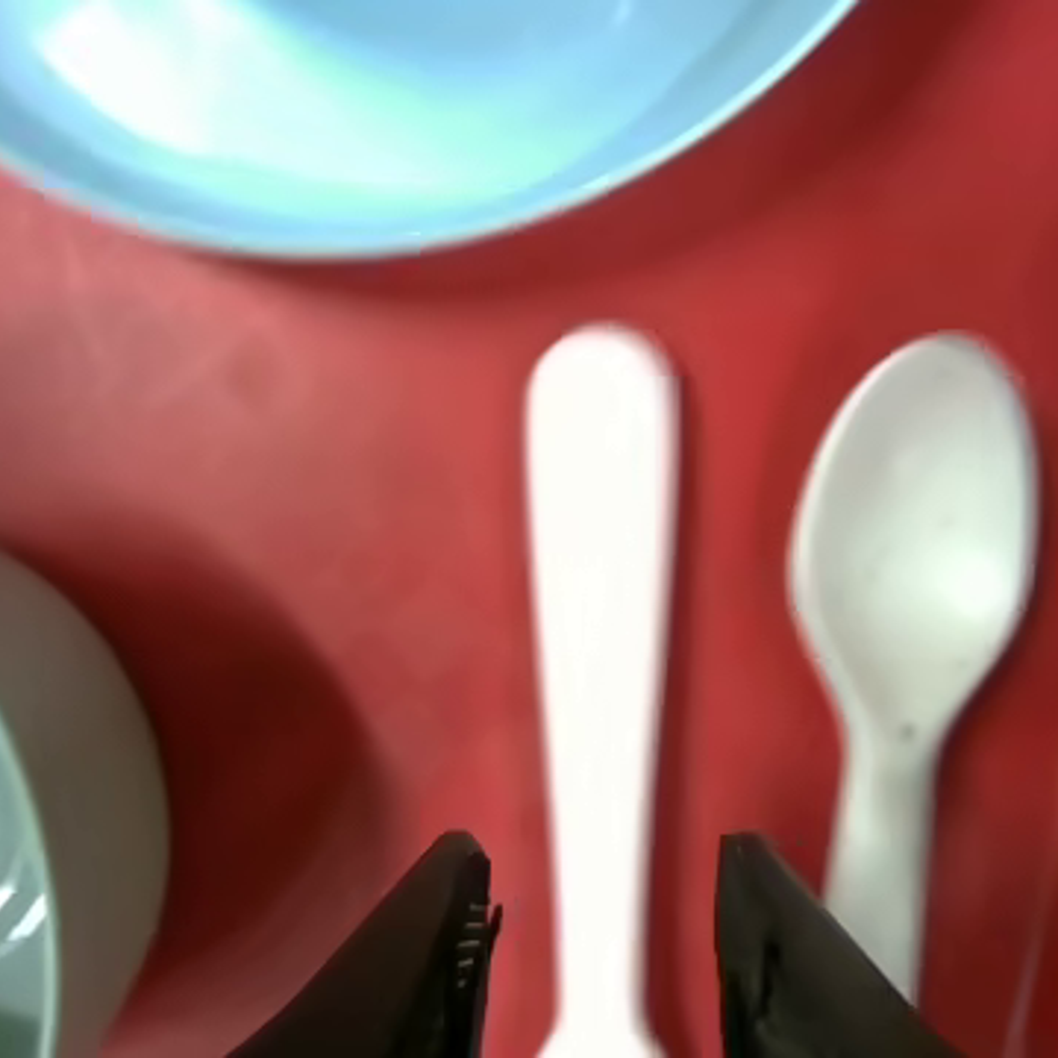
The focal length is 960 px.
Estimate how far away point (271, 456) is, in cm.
15.4
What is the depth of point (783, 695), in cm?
14.5
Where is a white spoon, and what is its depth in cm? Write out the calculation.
Position in the image: (603, 421)
Endpoints: (542, 693), (659, 690)
Span in pixels = sqrt((659 - 542)^2 + (693 - 690)^2) = 117 px
Real span ≈ 1.8 cm
Depth = focal length * real span / span in pixels = 960 * 1.8 / 117 = 14.8 cm
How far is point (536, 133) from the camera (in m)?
0.143
